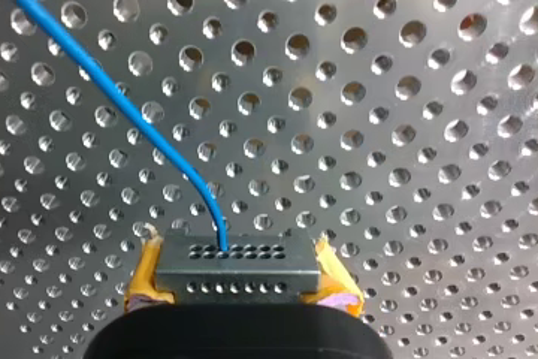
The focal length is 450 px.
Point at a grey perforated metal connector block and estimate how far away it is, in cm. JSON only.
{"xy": [266, 271], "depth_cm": 11.1}
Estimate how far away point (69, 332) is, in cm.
27.3
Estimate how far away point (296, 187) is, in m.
0.20
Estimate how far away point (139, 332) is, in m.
0.08
